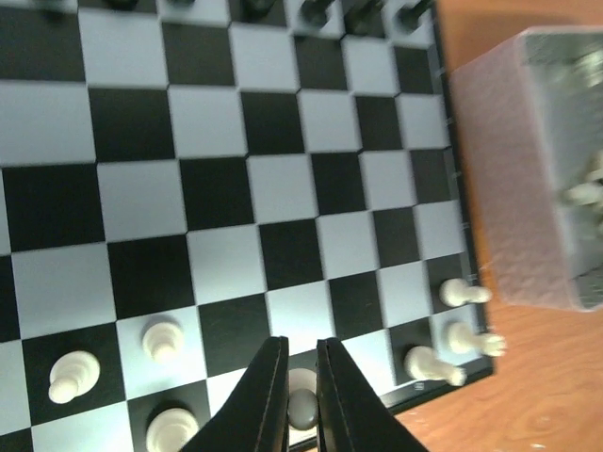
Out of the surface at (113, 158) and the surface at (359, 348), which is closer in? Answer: The surface at (113, 158) is in front.
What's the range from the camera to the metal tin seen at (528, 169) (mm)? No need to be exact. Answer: I'd say 215 mm.
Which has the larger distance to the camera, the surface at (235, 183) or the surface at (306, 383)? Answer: My answer is the surface at (235, 183).
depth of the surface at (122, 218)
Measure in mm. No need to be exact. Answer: The surface at (122, 218) sits about 149 mm away.
